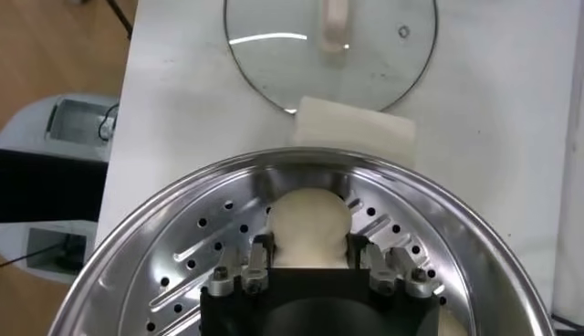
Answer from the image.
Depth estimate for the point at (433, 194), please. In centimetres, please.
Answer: 16.7 cm
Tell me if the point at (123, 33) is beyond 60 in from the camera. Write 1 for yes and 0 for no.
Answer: 0
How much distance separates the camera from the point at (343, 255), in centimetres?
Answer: 22.6 cm
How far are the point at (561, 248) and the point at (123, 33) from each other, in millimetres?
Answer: 1406 mm
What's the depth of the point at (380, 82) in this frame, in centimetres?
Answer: 39.1 cm
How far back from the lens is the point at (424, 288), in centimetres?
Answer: 14.3 cm
